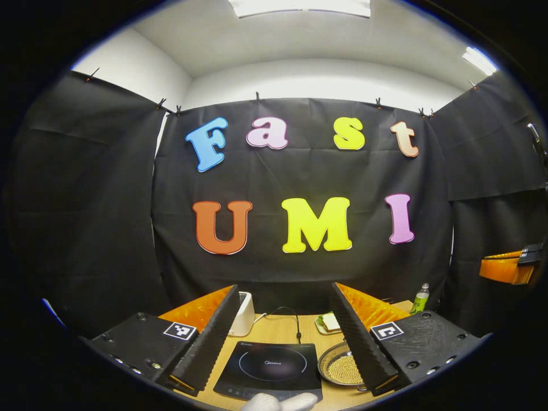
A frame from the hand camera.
At what distance from the camera does point x=289, y=190 appear? It's 852 mm away.
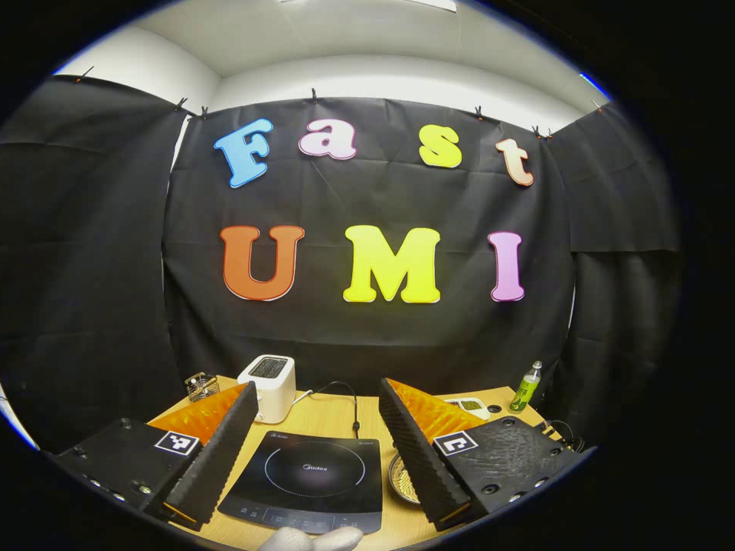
At what distance from the camera does point x=438, y=140 appear? It's 826 mm away.
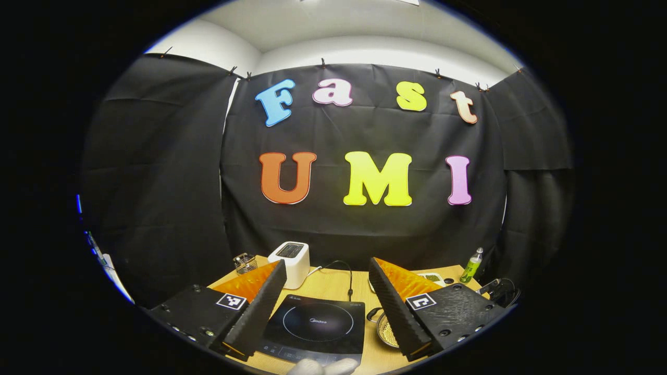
At what distance from the camera does point x=373, y=175 appear? It's 763 mm away.
